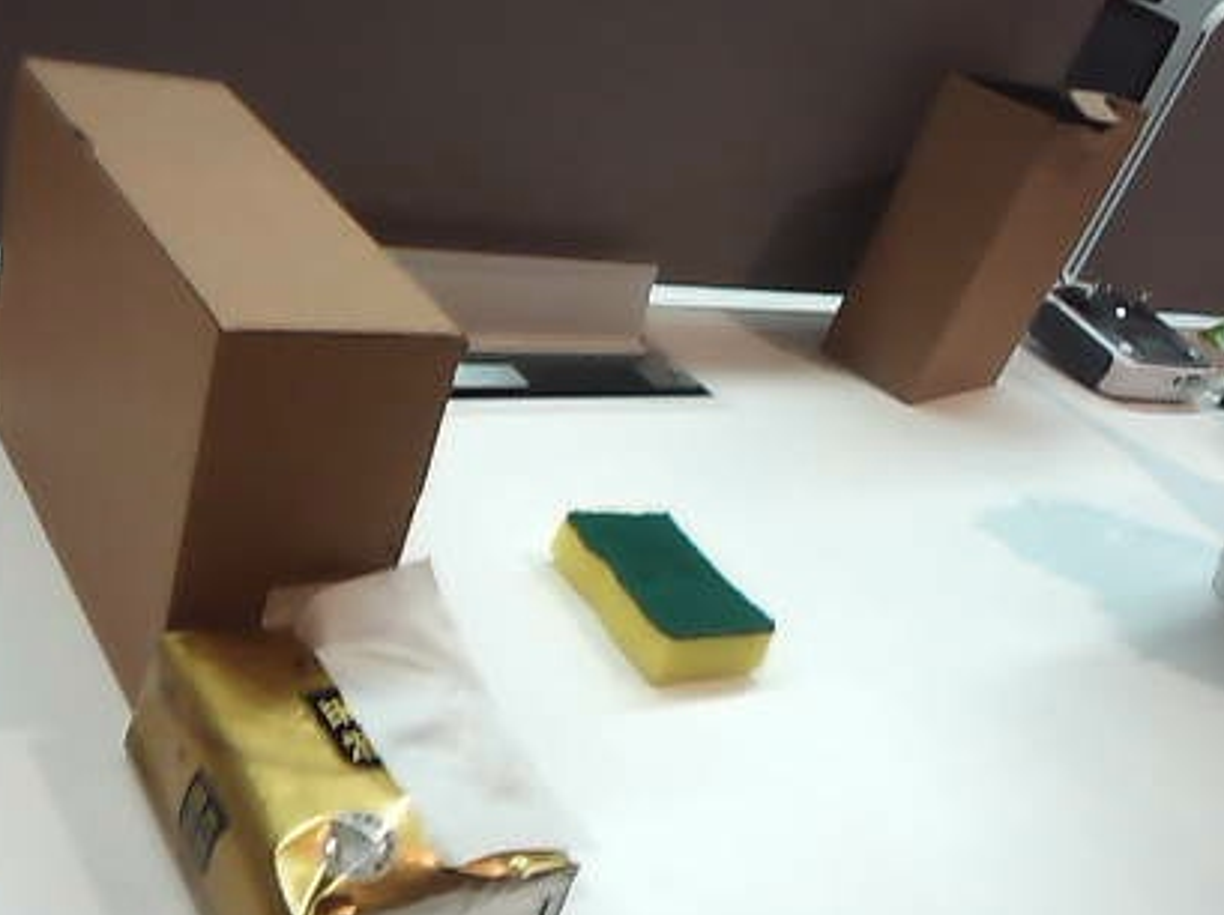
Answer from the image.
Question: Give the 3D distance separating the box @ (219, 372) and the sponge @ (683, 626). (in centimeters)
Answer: about 29.0 centimeters

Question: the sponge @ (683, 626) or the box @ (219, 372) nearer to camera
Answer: the box

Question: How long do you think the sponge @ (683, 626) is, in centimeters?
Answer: about 11.3 centimeters

